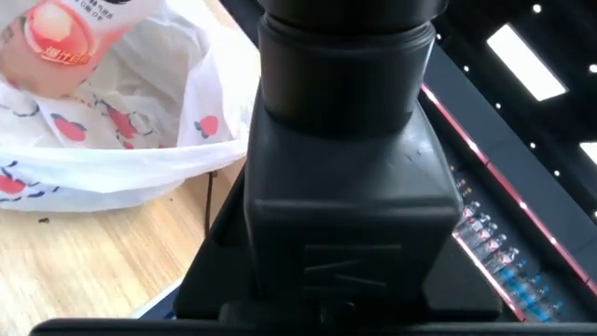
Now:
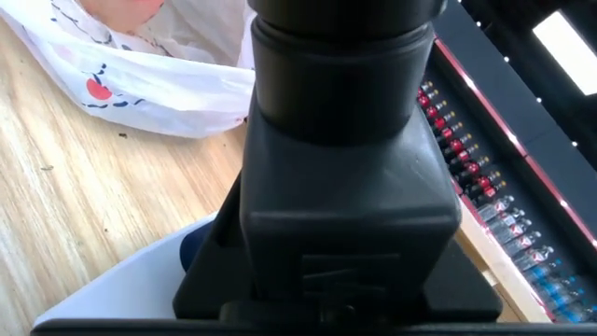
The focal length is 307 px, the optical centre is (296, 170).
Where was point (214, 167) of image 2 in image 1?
[155, 229]
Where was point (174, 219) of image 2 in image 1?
[102, 307]
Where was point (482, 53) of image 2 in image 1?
[442, 67]
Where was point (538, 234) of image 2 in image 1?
[504, 237]
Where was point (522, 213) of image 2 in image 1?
[488, 217]
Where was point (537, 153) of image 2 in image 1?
[497, 160]
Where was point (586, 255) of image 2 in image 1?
[547, 253]
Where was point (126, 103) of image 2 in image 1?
[42, 192]
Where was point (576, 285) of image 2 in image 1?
[541, 283]
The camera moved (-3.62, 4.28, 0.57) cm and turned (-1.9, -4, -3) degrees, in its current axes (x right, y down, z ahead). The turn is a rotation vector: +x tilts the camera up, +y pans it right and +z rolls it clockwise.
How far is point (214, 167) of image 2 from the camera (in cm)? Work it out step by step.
Match in image 1: (155, 229)
Lens distortion: small
Without the rotation = (155, 229) rotated by (1.9, 4, 3) degrees = (178, 210)
Disparity in y = 210 - 167 = 43 px
Pixels from centre = 210 - 170 = 40 px
Depth = (focal length × move down - pixels from centre × move ahead) / disparity = (307 × 4.28 - 40 × 0.57) / 43 = (1313.96 - 22.8) / 43 = 1291.16 / 43 = 30.0 cm
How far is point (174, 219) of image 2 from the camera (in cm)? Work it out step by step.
Match in image 1: (102, 307)
Lens distortion: small
Without the rotation = (102, 307) rotated by (1.9, 4, 3) degrees = (127, 281)
Disparity in y = 281 - 219 = 62 px
Pixels from centre = 281 - 170 = 111 px
Depth = (focal length × move down - pixels from centre × move ahead) / disparity = (307 × 4.28 - 111 × 0.57) / 62 = (1313.96 - 63.27) / 62 = 1250.69 / 62 = 20.2 cm
